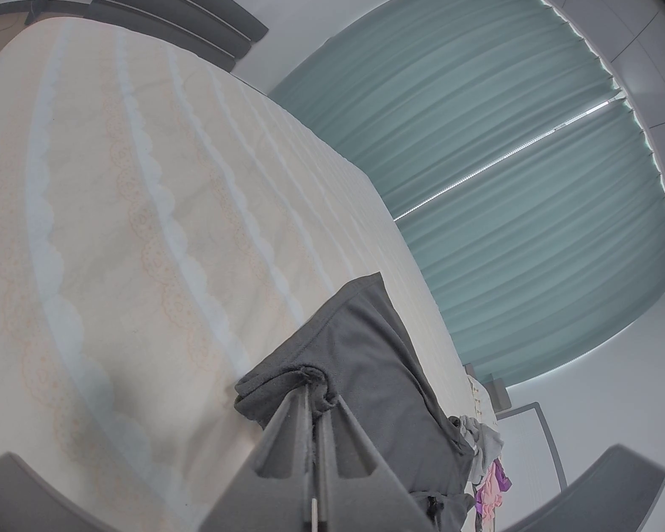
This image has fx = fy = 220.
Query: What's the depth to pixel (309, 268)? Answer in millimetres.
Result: 235
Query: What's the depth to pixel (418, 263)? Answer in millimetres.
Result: 1587
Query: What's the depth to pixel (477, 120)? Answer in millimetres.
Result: 1222
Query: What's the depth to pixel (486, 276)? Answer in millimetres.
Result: 1410
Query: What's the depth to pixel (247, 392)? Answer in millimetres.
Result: 99
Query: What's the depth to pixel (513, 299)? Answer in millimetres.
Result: 1351
